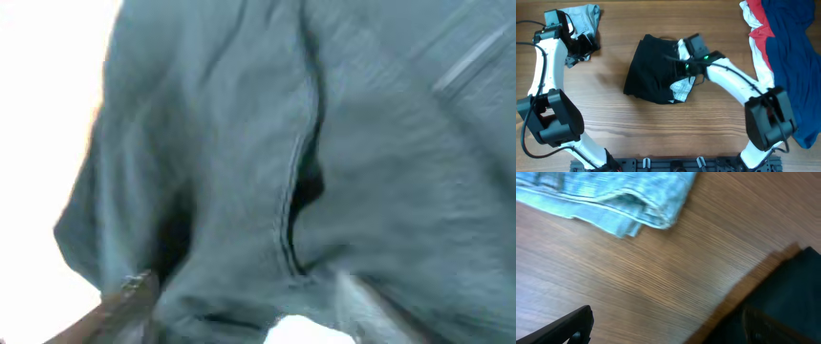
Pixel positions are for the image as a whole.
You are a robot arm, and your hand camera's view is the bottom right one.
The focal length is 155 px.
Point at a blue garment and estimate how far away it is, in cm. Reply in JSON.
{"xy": [611, 191], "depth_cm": 13.0}
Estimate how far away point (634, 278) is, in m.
0.209
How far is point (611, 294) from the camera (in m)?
0.206
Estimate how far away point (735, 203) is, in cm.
22.0
